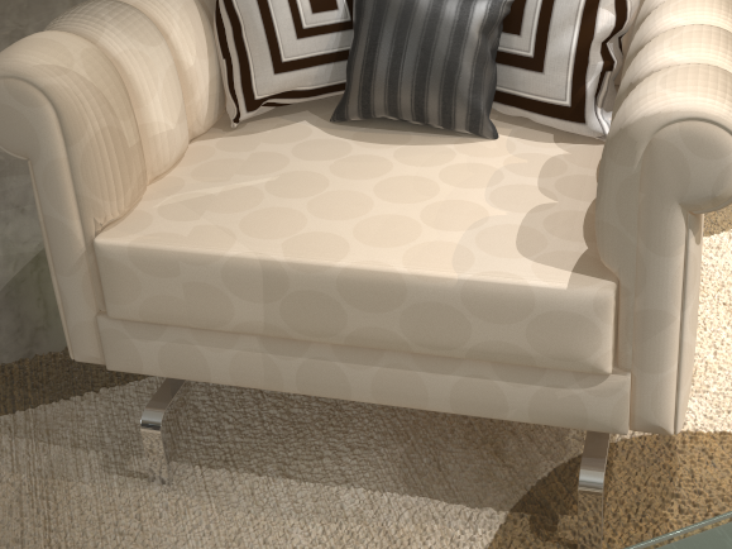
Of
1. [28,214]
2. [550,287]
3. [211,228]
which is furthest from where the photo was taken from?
[28,214]

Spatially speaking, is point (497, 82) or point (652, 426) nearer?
point (652, 426)

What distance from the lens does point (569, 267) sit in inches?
45.5

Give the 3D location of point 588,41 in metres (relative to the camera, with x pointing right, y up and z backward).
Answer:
(0.27, 0.29, -1.35)

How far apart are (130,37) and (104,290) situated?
296 millimetres

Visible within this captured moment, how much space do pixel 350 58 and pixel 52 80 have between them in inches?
15.3

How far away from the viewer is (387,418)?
150 cm

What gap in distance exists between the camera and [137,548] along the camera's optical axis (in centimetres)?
134

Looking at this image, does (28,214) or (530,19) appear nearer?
(530,19)

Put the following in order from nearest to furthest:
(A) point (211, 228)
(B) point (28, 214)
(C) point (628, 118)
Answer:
1. (C) point (628, 118)
2. (A) point (211, 228)
3. (B) point (28, 214)

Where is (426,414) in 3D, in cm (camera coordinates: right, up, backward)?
(8, -18, -149)

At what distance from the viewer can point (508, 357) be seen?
1.20 metres

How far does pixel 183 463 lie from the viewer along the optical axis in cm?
145

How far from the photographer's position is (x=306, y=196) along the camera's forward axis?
131cm

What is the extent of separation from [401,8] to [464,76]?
120 millimetres

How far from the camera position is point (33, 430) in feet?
5.03

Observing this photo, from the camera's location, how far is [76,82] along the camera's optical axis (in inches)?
48.0

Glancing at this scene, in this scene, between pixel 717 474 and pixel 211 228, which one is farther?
pixel 717 474

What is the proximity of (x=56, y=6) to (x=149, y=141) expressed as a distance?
6.36 feet

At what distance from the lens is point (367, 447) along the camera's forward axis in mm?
1450

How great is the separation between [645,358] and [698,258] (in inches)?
4.9

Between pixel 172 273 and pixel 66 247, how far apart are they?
14 centimetres

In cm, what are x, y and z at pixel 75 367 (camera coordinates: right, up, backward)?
(-41, -13, -165)
